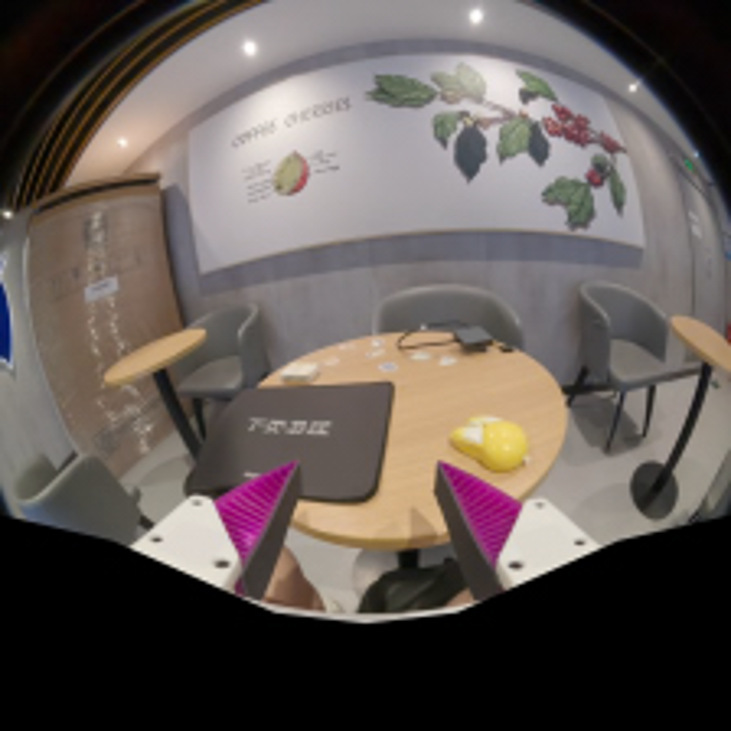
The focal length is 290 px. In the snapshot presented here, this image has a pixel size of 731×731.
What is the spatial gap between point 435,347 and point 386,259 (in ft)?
3.278

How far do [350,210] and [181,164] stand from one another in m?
1.339

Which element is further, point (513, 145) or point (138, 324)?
point (138, 324)

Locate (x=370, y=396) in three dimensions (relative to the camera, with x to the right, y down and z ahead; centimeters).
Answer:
(0.7, 5.0, 44.8)

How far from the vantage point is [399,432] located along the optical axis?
36.6 cm

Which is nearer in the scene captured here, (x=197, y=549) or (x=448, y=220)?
(x=197, y=549)

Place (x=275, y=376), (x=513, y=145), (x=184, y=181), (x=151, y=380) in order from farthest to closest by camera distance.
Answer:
(x=151, y=380)
(x=184, y=181)
(x=513, y=145)
(x=275, y=376)

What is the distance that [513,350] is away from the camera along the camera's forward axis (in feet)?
1.778

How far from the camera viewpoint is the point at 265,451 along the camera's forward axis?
0.350 m

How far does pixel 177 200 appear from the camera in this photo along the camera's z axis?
54.89 inches

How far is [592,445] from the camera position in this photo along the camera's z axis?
1.199m

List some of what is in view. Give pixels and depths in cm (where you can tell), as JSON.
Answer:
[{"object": "mouse", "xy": [494, 442], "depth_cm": 27.8}, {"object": "chair", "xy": [203, 341]}, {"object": "table", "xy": [399, 373], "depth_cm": 51.8}, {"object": "dark mat", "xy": [301, 425], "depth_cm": 39.7}]

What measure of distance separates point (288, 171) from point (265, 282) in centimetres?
69.1

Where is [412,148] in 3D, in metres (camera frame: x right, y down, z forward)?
(0.234, -1.083, 1.111)

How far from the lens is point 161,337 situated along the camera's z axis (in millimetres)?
1610

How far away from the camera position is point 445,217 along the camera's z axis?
1.271 meters

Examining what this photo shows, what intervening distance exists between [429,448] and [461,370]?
0.216 meters

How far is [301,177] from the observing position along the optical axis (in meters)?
1.268
